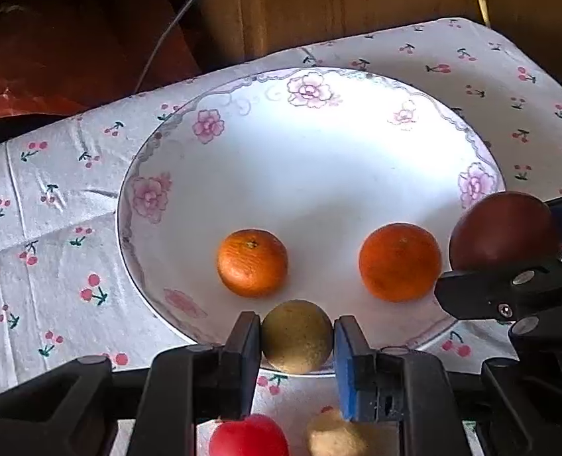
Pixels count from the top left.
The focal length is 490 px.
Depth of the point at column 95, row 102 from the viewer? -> I'd estimate 32.3 cm.
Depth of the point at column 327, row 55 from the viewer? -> I'd estimate 32.6 cm.
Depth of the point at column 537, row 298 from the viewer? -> I'd estimate 11.9 cm.
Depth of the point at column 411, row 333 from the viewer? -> I'd estimate 18.7 cm.
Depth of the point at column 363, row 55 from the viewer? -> I'd estimate 32.8 cm.
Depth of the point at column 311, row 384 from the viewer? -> I'd estimate 20.1 cm.
